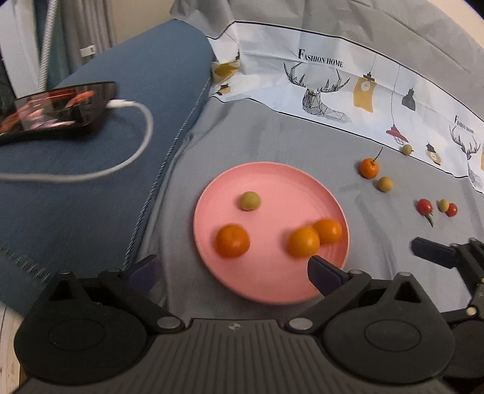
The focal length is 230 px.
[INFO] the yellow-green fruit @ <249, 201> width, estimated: 2.9 centimeters
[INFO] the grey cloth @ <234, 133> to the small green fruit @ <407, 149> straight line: 42.1 centimeters
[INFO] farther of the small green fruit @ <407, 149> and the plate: The small green fruit
